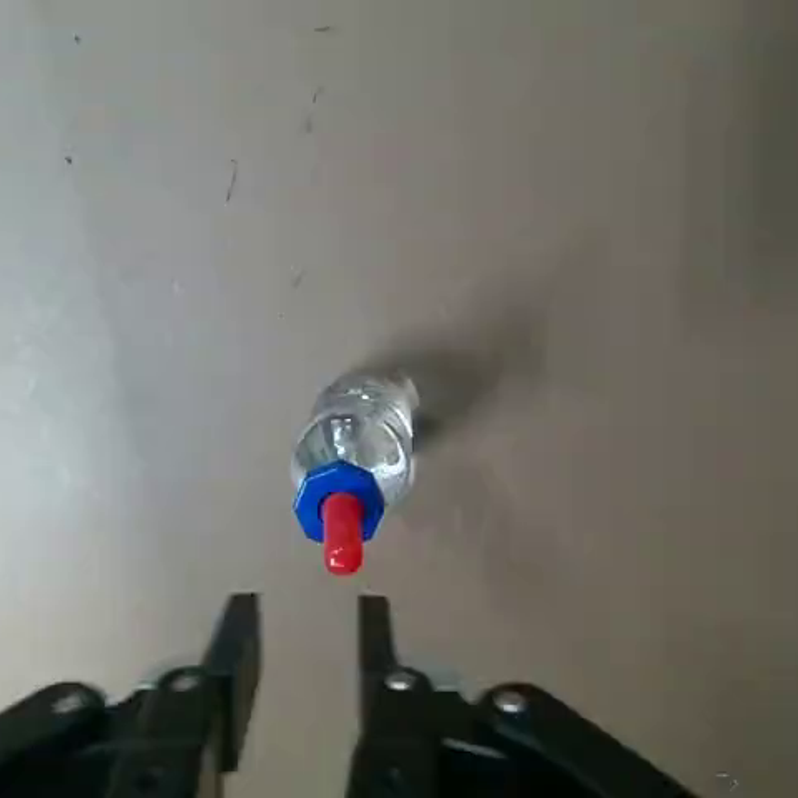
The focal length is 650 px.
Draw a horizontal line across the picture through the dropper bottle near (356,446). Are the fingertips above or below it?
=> below
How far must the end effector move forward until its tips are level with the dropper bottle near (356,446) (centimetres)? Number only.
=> 13
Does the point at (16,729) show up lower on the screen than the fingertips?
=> yes
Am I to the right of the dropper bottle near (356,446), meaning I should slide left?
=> no
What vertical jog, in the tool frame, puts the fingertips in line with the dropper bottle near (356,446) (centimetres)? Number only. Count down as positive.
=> -2
